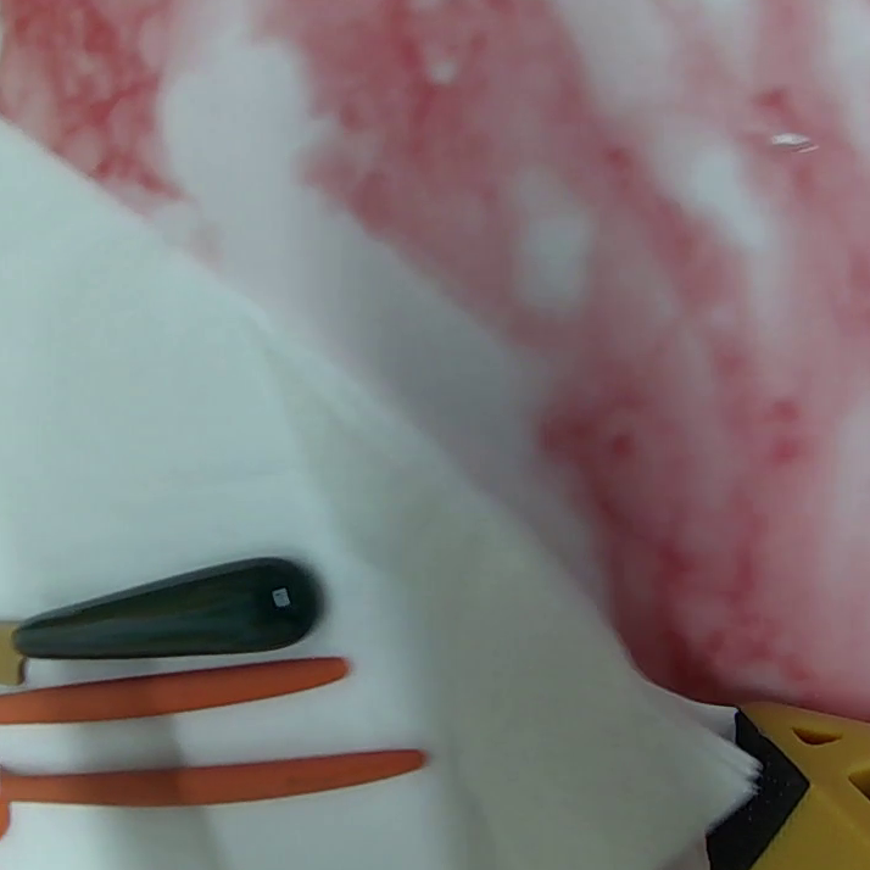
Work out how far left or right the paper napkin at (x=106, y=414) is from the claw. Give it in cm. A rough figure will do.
Left 4 centimetres
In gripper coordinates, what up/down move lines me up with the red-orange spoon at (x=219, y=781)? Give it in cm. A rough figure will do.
Down 5 centimetres
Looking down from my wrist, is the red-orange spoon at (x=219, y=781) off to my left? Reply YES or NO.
YES
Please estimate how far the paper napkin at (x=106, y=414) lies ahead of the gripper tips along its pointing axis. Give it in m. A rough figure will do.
0.07 metres
